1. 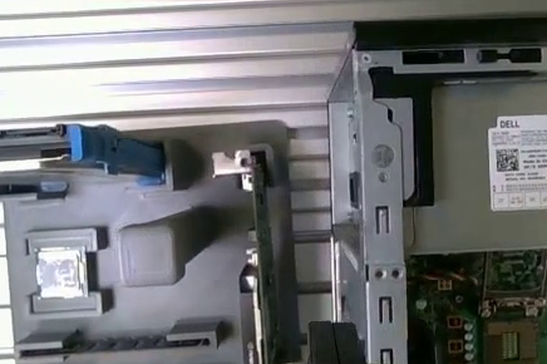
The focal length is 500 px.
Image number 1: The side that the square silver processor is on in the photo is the left.
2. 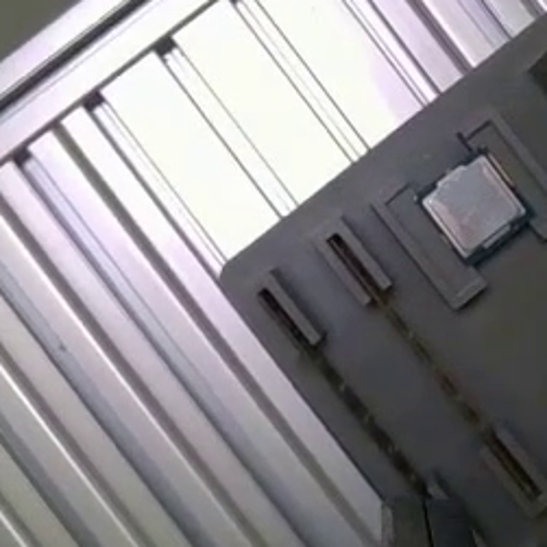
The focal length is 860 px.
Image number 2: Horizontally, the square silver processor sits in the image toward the right.
